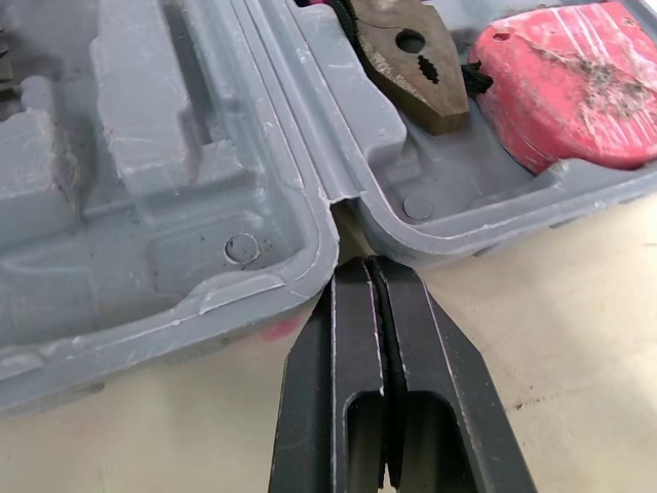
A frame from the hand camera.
1. Need depth of the spot at <630, 438> from the camera. (in metres) A rough figure will do. Digits only.
0.10
2. i need the depth for the spot at <639, 71>
(in metres) A rough figure will do. Digits only.
0.11
3. Does the spot at <496, 345> appear closer to the camera than the spot at <462, 336> in this picture? Answer yes or no.
no
